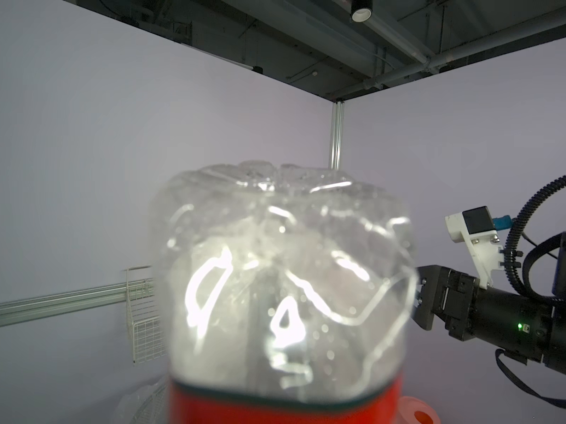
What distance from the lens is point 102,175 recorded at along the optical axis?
50.7 cm

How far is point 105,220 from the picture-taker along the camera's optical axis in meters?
0.52

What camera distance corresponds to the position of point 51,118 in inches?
17.70

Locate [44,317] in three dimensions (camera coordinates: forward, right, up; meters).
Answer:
(0.476, -0.487, -0.200)

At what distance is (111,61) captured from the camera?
0.50 metres

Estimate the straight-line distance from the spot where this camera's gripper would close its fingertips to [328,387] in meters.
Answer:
0.10

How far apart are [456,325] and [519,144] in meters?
0.52

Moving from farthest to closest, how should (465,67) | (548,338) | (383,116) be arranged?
(383,116) > (465,67) > (548,338)

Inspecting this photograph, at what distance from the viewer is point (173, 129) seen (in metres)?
0.58

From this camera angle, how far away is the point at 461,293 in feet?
0.86

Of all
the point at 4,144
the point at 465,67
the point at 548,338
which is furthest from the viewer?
the point at 465,67

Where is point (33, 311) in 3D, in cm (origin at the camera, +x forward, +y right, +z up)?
(45.4, -48.6, -18.1)

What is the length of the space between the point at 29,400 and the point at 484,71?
3.991 feet

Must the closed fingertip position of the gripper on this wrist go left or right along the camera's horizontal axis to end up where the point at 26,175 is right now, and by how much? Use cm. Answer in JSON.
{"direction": "left", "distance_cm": 48.1}

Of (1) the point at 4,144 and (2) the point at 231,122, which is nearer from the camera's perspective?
(1) the point at 4,144

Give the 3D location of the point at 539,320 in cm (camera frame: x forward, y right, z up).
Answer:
(23.8, 24.7, -9.7)

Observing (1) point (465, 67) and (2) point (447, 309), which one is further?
(1) point (465, 67)

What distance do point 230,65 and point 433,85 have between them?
0.57 metres

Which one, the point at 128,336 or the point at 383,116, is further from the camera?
the point at 383,116

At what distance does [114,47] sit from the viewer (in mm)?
496

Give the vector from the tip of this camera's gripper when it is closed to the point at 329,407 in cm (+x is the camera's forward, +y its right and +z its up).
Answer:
(-3.4, 1.5, 0.4)

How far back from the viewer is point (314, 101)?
85.7 cm

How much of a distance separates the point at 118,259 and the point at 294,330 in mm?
585

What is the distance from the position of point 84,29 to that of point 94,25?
20 mm

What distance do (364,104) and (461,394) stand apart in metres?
0.85

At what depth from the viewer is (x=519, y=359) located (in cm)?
25.1

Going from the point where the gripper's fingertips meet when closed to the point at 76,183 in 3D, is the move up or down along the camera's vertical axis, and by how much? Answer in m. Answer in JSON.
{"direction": "up", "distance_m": 0.104}
